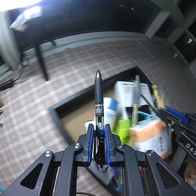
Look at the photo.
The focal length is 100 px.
Between the pen at pixel (99,95) and pixel (65,25), the one that comes first in depth is the pen at pixel (99,95).
Measured point to point, pixel (149,101) and the pen at pixel (99,95) are 23 cm apart.
The estimated depth of pixel (109,178) from the camera is 16 cm.
From where the picture was taken, pixel (149,101) is about 28 cm away.
The distance of pixel (96,137) from pixel (159,67) is about 58 cm.
